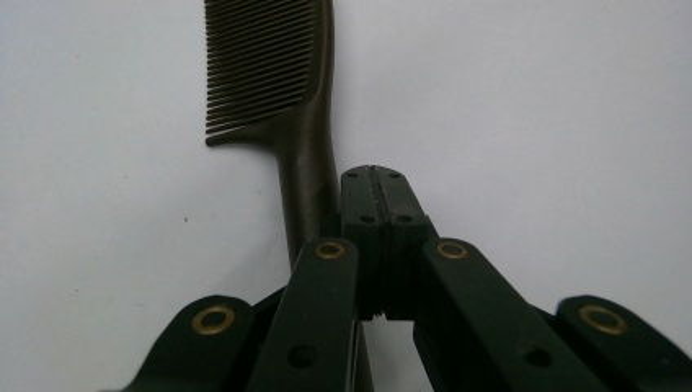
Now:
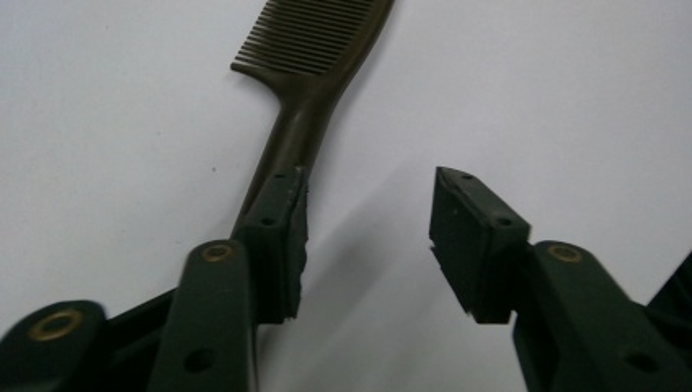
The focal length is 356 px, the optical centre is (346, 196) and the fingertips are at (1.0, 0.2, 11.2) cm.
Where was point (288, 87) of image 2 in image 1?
[273, 132]
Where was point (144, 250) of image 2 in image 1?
[100, 313]
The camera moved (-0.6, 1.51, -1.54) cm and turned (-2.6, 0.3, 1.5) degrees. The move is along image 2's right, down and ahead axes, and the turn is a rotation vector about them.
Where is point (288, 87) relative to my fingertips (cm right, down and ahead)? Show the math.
Match in image 1: (273, 132)
Lens distortion: small
With the camera's turn undone = (273, 132) rotated by (2.6, -0.3, -1.5) degrees = (268, 117)
Shift in y = 117 - 87 = 30 px
Pixels from centre = 117 - 196 = -79 px
Depth = (focal length * move down - pixels from centre * move ahead) / shift = (356 * 1.51 - (-79) * (-1.54)) / 30 = (537.56 - 121.66) / 30 = 415.9 / 30 = 13.9 cm
Right of the camera = (x - centre x) * depth / focal length = (288 - 346) * 13.9 / 356 = -2.3 cm
Down from the camera = (y - centre y) * depth / focal length = (87 - 196) * 13.9 / 356 = -4.3 cm
From the fingertips = (right, down, depth) - fingertips = (-2.3, -4.3, 13.9) - (1.0, 0.2, 11.2) = (-3.3, -4.5, 2.7) cm
Is that point where the fingertips would close? no
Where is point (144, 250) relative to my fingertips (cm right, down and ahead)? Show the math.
Match in image 1: (100, 313)
Lens distortion: small
With the camera's turn undone = (100, 313) rotated by (2.6, -0.3, -1.5) degrees = (104, 302)
Shift in y = 302 - 250 = 52 px
Pixels from centre = 302 - 196 = 106 px
Depth = (focal length * move down - pixels from centre * move ahead) / shift = (356 * 1.51 - 106 * (-1.54)) / 52 = (537.56 - (-163.24)) / 52 = 700.8 / 52 = 13.5 cm
Right of the camera = (x - centre x) * depth / focal length = (144 - 346) * 13.5 / 356 = -7.7 cm
Down from the camera = (y - centre y) * depth / focal length = (250 - 196) * 13.5 / 356 = 2.0 cm
From the fingertips = (right, down, depth) - fingertips = (-7.7, 2.0, 13.5) - (1.0, 0.2, 11.2) = (-8.7, 1.8, 2.3) cm
Is that point where the fingertips would close? no
